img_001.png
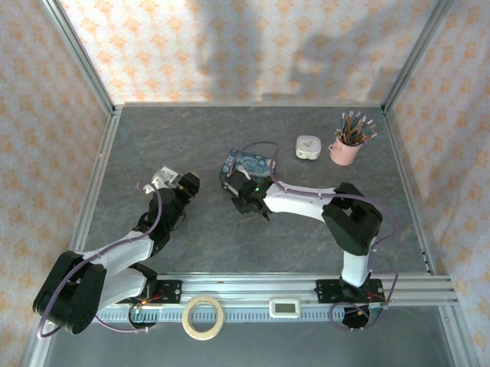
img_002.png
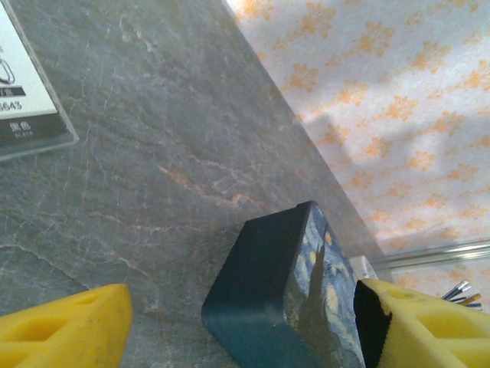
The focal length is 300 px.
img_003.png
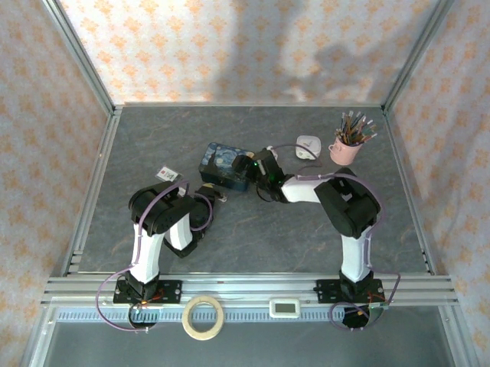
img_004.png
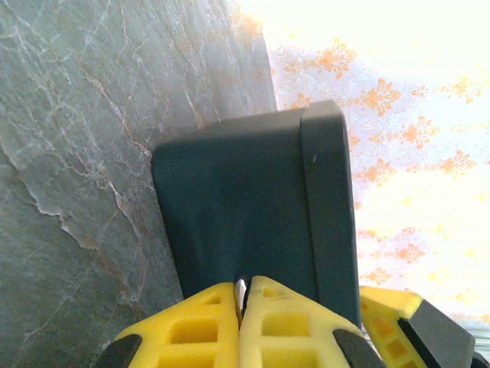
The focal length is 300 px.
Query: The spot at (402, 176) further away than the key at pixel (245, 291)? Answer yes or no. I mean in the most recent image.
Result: yes
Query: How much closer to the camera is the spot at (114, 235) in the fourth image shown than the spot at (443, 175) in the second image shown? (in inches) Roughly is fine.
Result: 21
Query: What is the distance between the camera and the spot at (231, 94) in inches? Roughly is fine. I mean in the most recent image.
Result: 9
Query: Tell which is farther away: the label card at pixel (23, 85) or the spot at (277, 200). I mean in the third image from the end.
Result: spot at (277, 200)
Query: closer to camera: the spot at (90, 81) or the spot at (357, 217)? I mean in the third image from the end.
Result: spot at (90, 81)
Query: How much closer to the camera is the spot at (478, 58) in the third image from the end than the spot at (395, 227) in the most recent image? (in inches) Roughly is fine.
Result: 6
